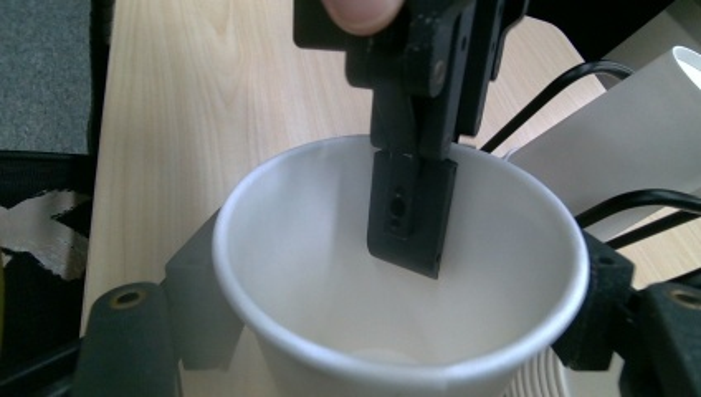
range delta the spot at pixel (x=156, y=222) minus the spot at pixel (x=190, y=343) (inches):
5
which farther the spot at pixel (x=624, y=263) or the spot at pixel (x=242, y=351):
spot at pixel (x=242, y=351)
nearer of the spot at pixel (x=572, y=143) and the spot at pixel (x=688, y=136):
spot at pixel (x=688, y=136)
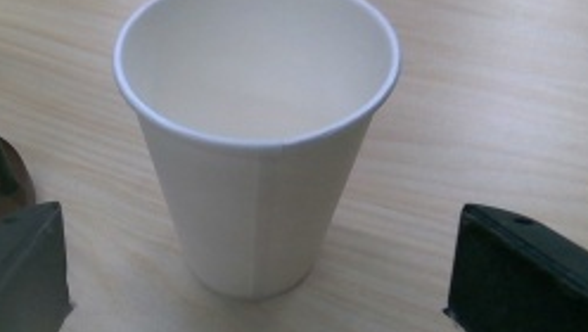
range delta the spot at pixel (x=98, y=55) minus the spot at pixel (x=124, y=160) (inches):
2
which farther the spot at pixel (x=427, y=79) or the spot at pixel (x=510, y=318):
spot at pixel (x=427, y=79)
nearer of the spot at pixel (x=238, y=103) and the spot at pixel (x=91, y=27):
spot at pixel (x=238, y=103)
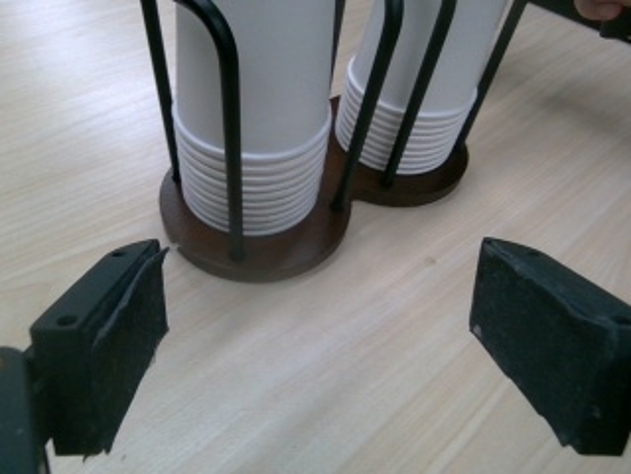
range delta the spot at pixel (x=79, y=32) minus the spot at pixel (x=188, y=265) (inches):
5
